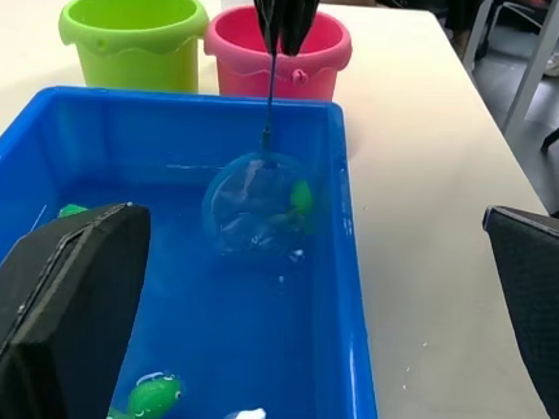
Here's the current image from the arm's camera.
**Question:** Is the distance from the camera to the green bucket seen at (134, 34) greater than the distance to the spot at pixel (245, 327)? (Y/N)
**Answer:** Y.

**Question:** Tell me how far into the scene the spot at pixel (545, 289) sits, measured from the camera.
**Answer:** About 0.079 metres.

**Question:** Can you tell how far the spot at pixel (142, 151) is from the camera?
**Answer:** About 0.348 metres.

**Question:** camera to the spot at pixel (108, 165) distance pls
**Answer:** About 0.353 metres.

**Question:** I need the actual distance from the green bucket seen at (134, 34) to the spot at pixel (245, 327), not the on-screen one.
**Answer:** About 0.244 metres.

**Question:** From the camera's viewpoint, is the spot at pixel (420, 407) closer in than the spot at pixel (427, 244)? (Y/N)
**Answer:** Y.

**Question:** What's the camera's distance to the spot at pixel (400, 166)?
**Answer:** About 0.420 metres.

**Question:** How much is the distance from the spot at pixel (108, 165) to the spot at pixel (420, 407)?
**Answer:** About 0.248 metres.

